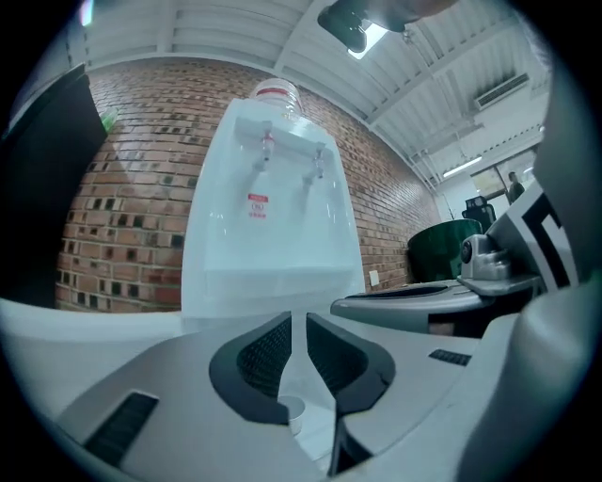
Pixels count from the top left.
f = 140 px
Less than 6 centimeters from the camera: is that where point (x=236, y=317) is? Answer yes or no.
No
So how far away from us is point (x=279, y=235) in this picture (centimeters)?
Approximately 23.0 centimeters
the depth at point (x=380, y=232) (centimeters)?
Approximately 101.2 centimeters
